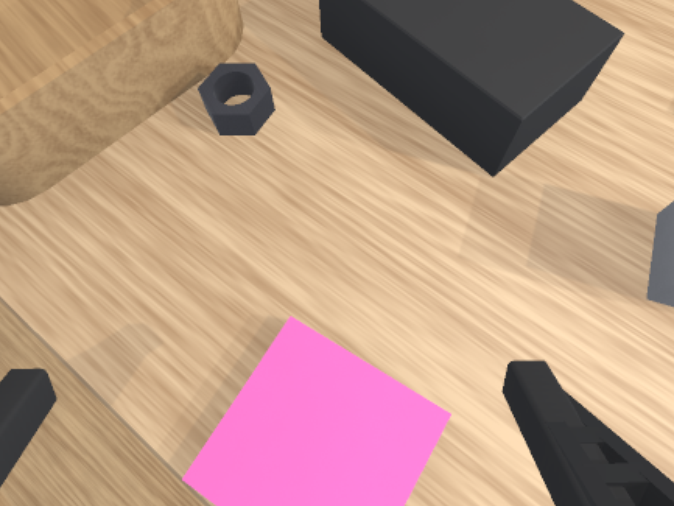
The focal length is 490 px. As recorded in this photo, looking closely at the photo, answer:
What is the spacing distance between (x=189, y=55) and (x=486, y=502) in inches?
9.62

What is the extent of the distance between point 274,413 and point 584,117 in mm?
207

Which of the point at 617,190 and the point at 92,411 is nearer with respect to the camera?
the point at 617,190

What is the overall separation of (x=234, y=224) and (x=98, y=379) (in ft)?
0.295

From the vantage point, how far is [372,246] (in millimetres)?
227

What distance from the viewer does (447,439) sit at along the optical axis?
0.194 metres

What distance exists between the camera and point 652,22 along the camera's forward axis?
275mm

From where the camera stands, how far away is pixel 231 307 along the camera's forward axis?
21.7 centimetres

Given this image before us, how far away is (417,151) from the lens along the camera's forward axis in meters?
0.246

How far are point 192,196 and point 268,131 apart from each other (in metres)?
0.052

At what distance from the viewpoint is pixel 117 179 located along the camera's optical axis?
24.4cm

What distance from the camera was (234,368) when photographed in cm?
20.6

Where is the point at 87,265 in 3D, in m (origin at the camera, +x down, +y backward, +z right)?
(0.006, -0.226, -0.117)

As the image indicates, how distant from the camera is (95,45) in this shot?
213mm

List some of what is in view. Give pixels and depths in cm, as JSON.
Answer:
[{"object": "box", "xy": [466, 47], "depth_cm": 21.4}, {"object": "tile", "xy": [318, 450], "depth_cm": 18.5}, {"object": "tray", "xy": [81, 94], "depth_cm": 22.1}, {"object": "nut", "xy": [234, 86], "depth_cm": 25.7}]

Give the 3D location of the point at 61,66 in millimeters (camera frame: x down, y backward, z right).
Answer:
(-81, -209, -119)
